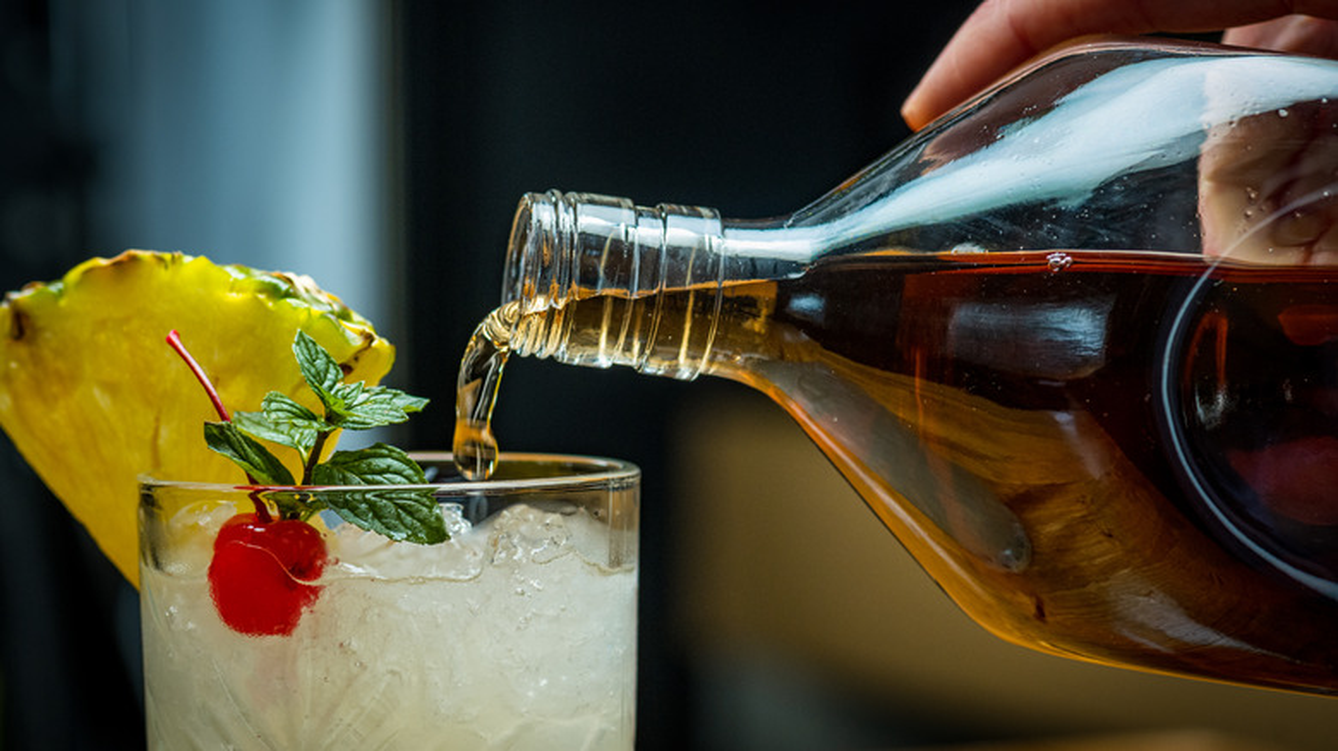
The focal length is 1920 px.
distance from the maraschino cherry at (259,554) to the surface at (1150,331) is roughly 14.1 cm
Comparing the glass rim and the maraschino cherry at (259,554), the more distant object is the glass rim.
Comparing how far the green leaf at (393,513) and the pouring liquid stream are from the camera, the nearer is the green leaf.
The distance from the camera to the bottle neck is 31.6 cm.
The distance from the camera to the surface at (1282,366) is 29.6 cm.
The distance between the lens and the surface at (1294,602) is 29.9 cm.
